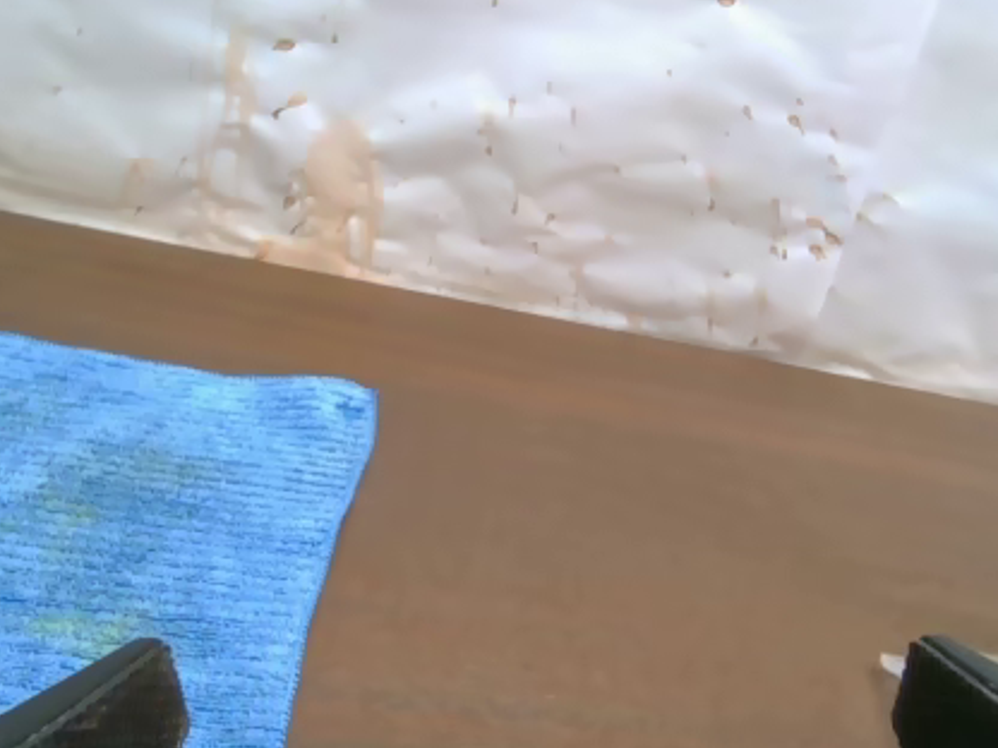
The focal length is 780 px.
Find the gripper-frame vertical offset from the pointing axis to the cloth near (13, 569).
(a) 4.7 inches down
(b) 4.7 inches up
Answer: a
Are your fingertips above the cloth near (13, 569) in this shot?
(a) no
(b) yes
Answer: a
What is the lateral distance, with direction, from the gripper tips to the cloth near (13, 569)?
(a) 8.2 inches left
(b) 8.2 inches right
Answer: a
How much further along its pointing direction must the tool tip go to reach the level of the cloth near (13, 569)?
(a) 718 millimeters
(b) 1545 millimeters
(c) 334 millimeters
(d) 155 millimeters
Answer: d
